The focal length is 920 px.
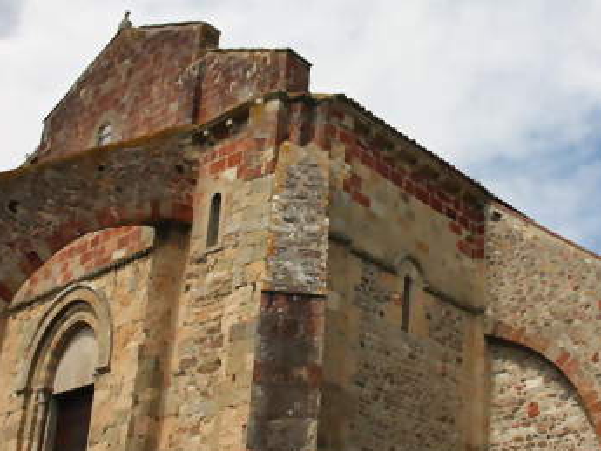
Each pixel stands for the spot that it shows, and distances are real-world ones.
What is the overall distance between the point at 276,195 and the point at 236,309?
5.57 ft

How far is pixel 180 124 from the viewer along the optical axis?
16.0 metres

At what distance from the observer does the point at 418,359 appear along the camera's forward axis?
566 inches

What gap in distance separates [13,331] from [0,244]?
570 cm

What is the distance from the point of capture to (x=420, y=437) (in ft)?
45.8

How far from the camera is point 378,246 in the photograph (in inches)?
562

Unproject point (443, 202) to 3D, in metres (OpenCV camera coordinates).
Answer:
(2.54, -0.40, 16.16)

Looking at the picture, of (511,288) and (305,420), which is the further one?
(511,288)

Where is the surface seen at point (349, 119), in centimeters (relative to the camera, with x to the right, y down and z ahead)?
(77, -168, 1438)

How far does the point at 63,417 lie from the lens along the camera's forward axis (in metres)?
15.9

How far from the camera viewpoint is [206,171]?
14675 mm

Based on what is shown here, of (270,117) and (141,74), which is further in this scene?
(141,74)

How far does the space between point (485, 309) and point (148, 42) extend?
316 inches

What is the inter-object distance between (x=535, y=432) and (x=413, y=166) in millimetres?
4822

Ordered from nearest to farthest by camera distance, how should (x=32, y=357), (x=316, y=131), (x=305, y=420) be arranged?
1. (x=305, y=420)
2. (x=316, y=131)
3. (x=32, y=357)

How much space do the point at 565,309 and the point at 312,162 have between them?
4.91 m

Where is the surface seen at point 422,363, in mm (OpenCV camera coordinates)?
(1930, 2175, 14445)

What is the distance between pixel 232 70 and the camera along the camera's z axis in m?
15.7

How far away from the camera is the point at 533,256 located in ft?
51.9

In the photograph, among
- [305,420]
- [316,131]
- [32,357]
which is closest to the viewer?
[305,420]

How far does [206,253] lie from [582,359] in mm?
6112

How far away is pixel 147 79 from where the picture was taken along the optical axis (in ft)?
57.1
